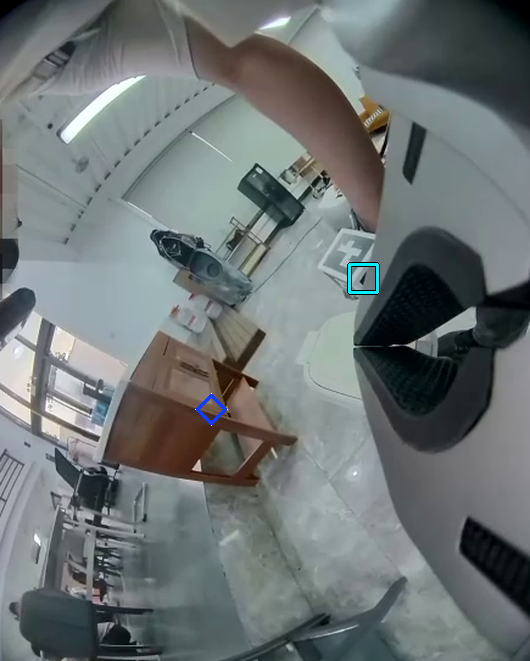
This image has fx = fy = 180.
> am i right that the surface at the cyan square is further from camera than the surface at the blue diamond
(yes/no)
no
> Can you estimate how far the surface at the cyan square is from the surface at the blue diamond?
61.8 centimetres
